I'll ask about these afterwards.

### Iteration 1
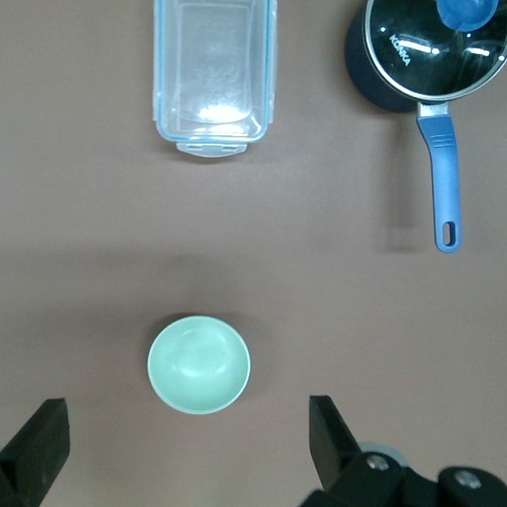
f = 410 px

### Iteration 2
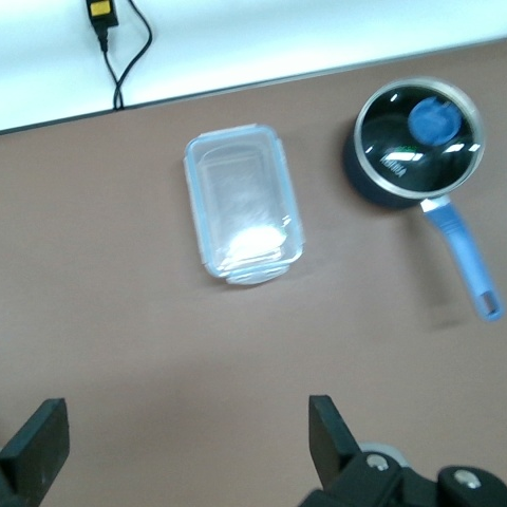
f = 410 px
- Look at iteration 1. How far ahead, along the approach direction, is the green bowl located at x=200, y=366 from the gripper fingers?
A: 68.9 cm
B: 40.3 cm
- B
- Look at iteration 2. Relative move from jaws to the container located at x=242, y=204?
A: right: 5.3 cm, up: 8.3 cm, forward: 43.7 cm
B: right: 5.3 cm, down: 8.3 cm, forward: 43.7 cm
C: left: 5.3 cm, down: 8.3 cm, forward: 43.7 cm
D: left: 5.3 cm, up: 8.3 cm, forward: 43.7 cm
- A
